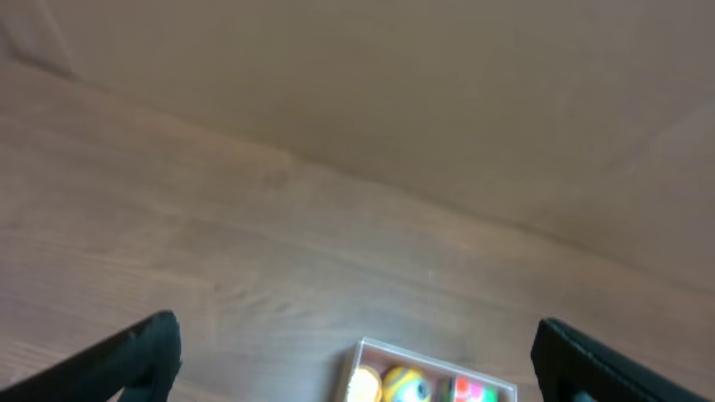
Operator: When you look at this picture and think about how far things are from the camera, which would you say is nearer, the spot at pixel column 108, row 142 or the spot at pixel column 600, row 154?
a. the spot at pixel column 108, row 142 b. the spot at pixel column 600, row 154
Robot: b
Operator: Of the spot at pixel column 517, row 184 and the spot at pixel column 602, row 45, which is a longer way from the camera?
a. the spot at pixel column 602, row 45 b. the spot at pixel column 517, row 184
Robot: b
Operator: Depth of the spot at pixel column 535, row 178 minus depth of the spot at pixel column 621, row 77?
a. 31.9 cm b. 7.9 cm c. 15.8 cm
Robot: c
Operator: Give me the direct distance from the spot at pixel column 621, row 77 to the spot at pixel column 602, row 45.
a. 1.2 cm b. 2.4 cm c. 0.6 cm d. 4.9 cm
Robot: d
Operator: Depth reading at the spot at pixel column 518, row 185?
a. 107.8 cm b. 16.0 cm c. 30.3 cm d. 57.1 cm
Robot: d
